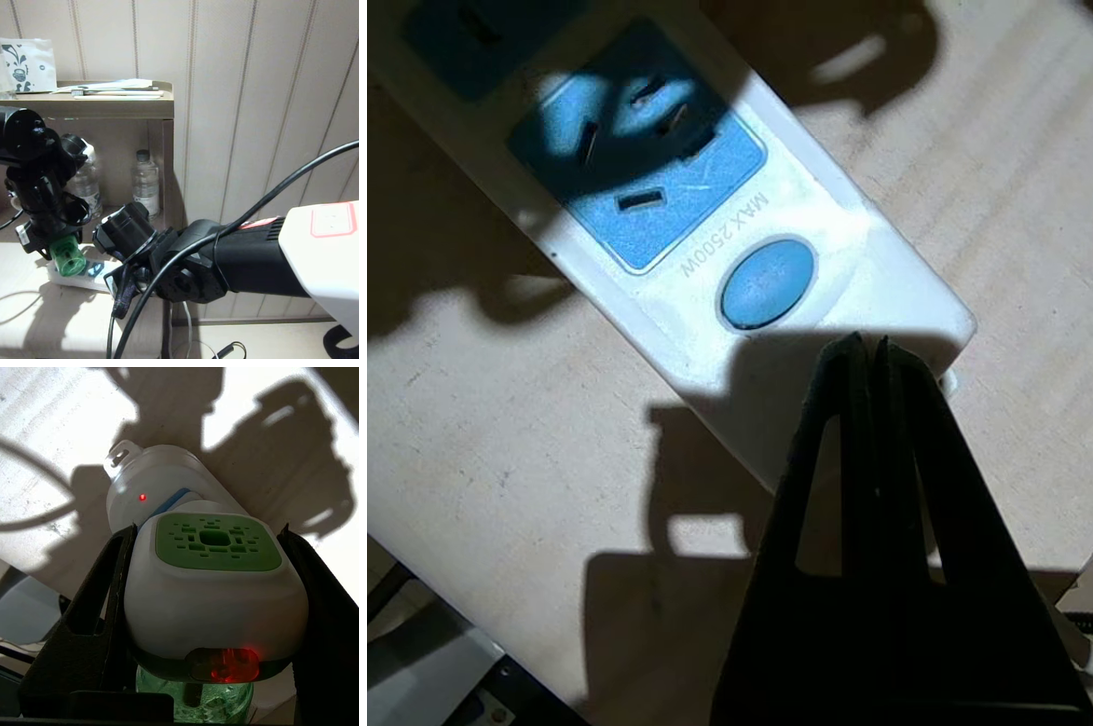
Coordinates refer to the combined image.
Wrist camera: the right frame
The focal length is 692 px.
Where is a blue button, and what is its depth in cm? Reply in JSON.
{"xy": [766, 283], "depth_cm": 14.0}
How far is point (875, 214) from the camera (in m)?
0.142
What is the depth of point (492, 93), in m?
0.141
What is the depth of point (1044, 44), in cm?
17.8
